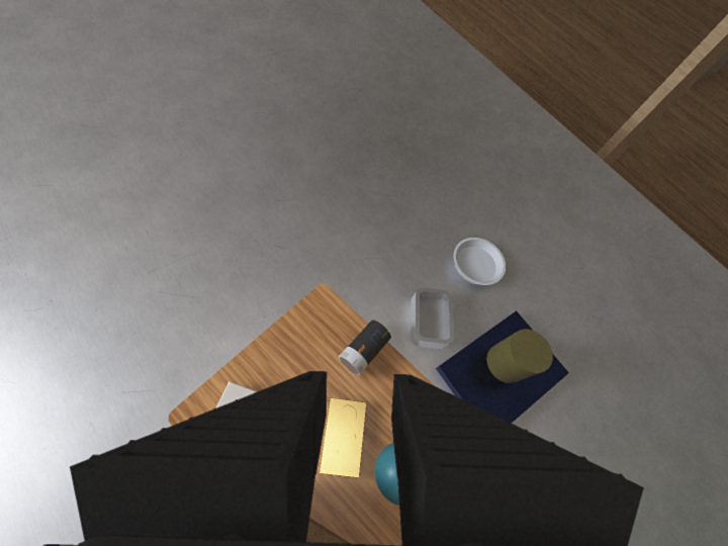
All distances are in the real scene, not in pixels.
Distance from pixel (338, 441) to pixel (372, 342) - 11.3 cm
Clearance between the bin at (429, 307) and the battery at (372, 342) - 3.1 cm
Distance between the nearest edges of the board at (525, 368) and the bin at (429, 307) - 1.4 cm
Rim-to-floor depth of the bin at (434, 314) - 1.9 cm
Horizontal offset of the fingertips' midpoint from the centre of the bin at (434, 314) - 20.1 cm
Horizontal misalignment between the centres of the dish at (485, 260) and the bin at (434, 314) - 12.0 cm
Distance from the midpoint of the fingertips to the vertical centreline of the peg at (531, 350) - 24.4 cm
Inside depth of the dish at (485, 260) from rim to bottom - 1.1 cm
